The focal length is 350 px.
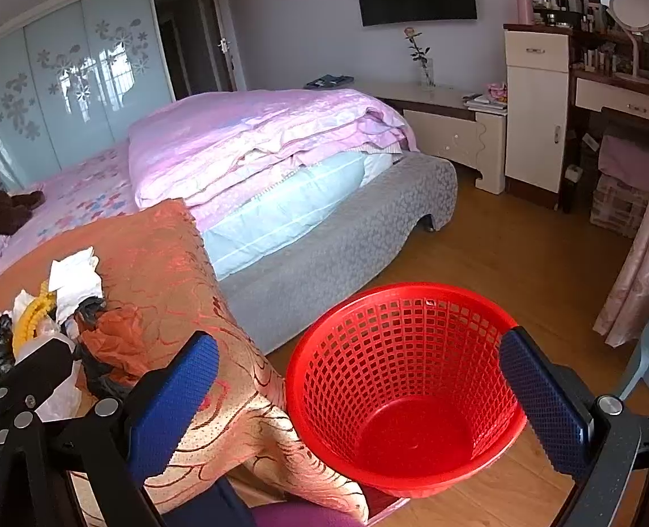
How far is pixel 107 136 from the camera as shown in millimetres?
2989

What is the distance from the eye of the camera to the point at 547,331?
82.7cm

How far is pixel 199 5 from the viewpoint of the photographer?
9.957 feet

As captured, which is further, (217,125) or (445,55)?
(445,55)

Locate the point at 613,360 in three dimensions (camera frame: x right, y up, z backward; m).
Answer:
(0.760, -0.282, -0.673)

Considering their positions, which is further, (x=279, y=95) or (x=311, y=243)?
(x=279, y=95)

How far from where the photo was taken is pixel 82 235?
51.1 centimetres

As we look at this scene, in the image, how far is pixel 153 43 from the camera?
280.9cm

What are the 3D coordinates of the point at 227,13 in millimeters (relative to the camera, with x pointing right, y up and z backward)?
(-1259, 2940, -3291)

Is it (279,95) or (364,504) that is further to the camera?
(279,95)

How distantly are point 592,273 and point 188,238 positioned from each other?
1.200 meters

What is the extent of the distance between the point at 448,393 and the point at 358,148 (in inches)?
34.07

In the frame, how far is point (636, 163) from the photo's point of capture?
893 millimetres

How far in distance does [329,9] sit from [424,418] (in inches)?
110.06

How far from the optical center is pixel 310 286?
991 mm

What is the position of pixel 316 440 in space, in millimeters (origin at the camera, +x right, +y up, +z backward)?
(-9, -129, -232)

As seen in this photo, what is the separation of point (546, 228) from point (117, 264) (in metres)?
1.395

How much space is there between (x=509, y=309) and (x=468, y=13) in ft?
4.987

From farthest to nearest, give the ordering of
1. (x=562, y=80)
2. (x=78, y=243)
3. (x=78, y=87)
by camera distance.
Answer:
1. (x=78, y=87)
2. (x=562, y=80)
3. (x=78, y=243)

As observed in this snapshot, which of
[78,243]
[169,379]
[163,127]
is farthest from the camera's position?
[163,127]

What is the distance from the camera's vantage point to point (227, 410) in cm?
21.7

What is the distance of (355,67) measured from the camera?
7.656ft

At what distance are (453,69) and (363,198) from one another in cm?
126.3
